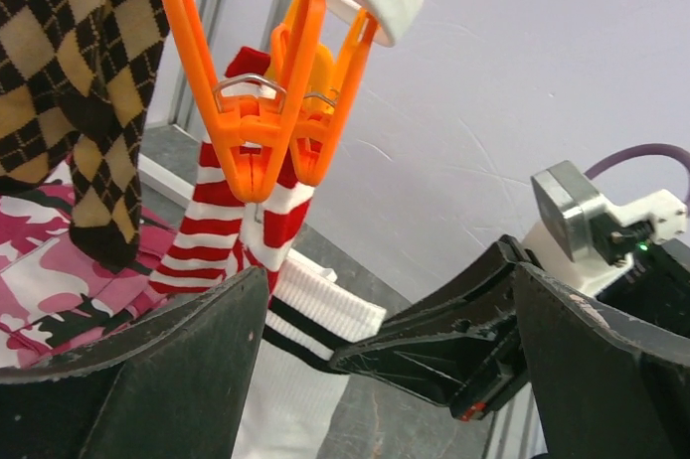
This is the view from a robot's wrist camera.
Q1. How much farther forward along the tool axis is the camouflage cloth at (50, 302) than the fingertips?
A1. 112 mm.

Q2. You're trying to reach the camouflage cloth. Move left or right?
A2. Left.

